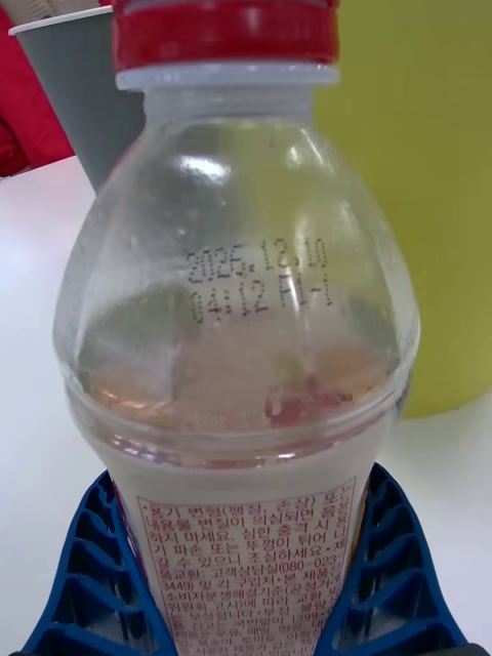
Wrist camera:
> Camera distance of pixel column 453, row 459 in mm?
222
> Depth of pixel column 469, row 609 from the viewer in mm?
168
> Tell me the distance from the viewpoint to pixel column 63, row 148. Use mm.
967
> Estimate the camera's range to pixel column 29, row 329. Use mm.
383
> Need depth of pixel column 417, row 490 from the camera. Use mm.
212
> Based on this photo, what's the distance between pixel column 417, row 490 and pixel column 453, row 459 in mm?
30
